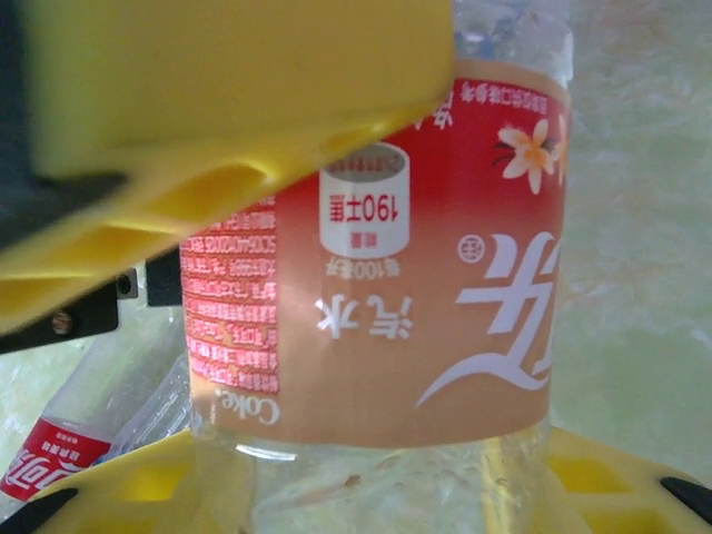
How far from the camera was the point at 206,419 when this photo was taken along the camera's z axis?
64 mm

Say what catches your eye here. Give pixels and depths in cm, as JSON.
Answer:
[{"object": "red-label bottle", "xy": [423, 278], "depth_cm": 5.5}]

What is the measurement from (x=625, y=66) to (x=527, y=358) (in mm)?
328

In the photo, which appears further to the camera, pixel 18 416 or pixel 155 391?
pixel 18 416

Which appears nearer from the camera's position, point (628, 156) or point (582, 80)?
point (628, 156)

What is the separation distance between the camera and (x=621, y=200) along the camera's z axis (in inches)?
9.95

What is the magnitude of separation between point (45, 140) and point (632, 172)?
299 mm

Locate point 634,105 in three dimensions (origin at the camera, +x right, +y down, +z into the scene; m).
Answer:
(0.181, -0.107, 0.281)

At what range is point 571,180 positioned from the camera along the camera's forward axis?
0.901 ft

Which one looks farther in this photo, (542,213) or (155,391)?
(155,391)

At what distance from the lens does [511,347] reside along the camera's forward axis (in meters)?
0.060

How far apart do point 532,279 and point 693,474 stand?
0.185m

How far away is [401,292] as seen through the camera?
0.055 m

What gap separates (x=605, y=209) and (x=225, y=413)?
260 mm

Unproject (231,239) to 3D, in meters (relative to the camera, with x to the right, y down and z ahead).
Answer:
(-0.017, -0.004, 0.059)

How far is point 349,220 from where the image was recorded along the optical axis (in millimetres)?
54

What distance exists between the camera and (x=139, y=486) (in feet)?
0.218

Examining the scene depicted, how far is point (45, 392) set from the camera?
41.3 centimetres
